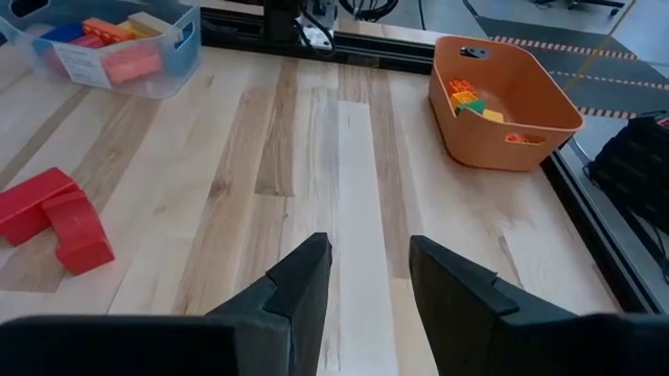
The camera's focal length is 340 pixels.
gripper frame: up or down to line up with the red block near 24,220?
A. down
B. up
A

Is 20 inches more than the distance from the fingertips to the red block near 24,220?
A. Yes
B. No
A

